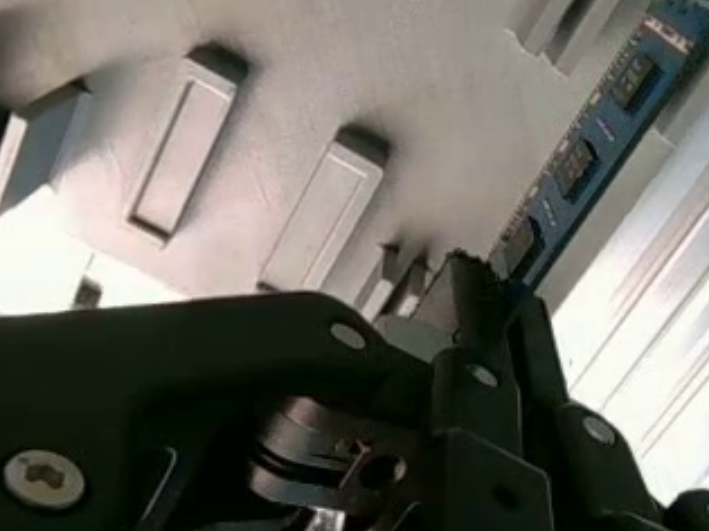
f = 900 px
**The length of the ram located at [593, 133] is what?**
5.4 cm

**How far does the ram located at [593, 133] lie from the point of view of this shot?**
15.4 cm

